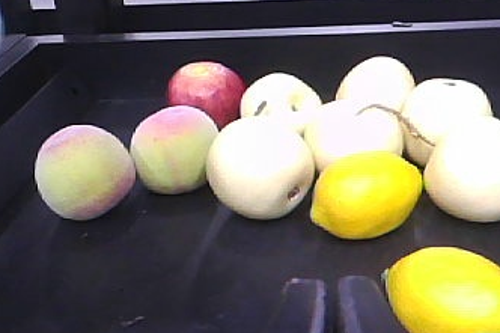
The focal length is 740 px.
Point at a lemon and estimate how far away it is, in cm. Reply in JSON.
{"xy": [366, 193], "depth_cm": 54.9}
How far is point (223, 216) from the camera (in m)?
0.625
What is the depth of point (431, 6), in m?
0.877
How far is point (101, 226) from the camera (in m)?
0.623
